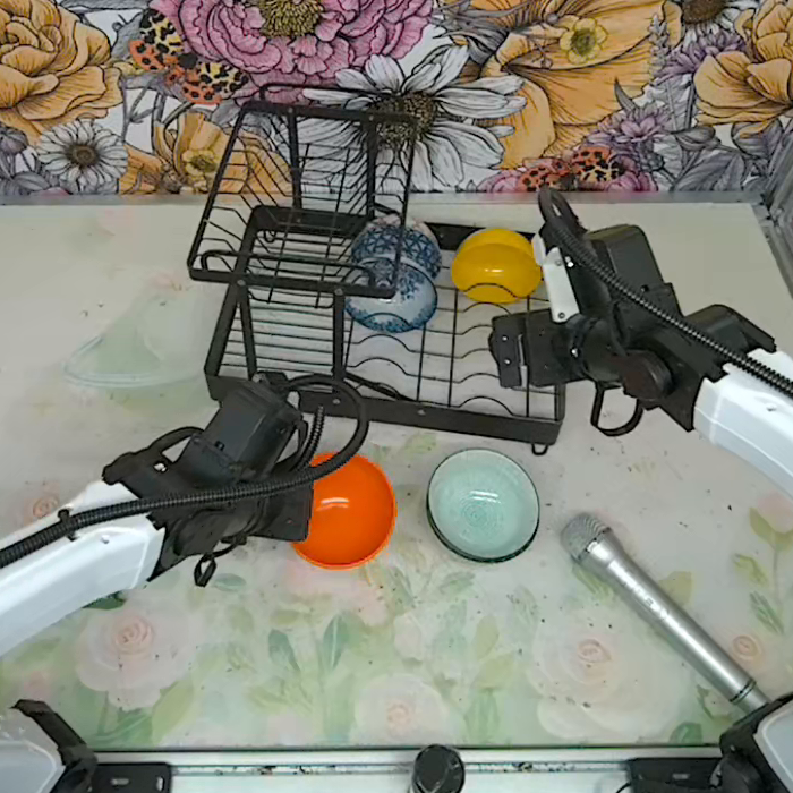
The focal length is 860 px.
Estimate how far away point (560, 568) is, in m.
0.90
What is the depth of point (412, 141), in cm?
121.2
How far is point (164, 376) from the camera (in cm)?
106.1
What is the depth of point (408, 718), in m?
0.81
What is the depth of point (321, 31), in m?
1.07
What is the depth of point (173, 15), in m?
1.05
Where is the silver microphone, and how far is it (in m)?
(588, 535), 0.879 m
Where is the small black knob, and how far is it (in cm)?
(437, 770), 68.6 cm
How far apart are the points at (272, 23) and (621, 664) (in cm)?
80.8
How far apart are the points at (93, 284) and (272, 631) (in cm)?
51.8
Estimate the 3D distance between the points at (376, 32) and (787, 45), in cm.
52.5
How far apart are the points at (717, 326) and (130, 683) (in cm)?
62.7
